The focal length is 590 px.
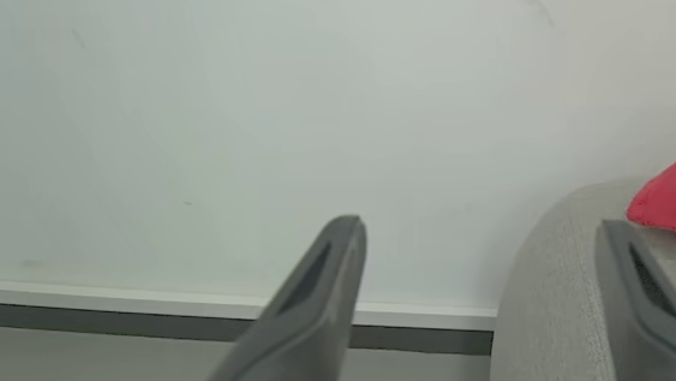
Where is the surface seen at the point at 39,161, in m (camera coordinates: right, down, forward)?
(-0.307, -0.031, 0.699)

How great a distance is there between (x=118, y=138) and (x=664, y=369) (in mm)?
657

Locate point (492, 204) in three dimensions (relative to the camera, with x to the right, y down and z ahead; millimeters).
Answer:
(163, 14, 618)

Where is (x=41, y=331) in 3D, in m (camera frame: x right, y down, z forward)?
(-0.362, 0.175, 0.825)

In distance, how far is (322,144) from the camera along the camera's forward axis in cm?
62.3

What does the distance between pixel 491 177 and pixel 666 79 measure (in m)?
0.202

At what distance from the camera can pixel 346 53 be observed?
0.568 metres

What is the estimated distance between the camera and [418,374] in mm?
709

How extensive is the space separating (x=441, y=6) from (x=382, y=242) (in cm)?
26.9

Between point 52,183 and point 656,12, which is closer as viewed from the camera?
point 656,12

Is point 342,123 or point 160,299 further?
point 160,299

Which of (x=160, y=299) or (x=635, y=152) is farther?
(x=160, y=299)

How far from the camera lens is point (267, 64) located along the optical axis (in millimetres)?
592

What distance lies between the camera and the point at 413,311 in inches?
27.75

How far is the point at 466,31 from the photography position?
0.534 meters

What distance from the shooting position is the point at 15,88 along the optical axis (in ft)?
2.163

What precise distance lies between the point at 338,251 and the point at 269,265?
24.67 inches

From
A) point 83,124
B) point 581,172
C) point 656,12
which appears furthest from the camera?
point 83,124

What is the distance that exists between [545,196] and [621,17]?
20.0 centimetres

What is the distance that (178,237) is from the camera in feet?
2.353

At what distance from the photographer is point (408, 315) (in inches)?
27.79

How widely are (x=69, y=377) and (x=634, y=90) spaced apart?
70.4cm

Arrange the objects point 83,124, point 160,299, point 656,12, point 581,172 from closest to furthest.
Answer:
point 656,12 < point 581,172 < point 83,124 < point 160,299
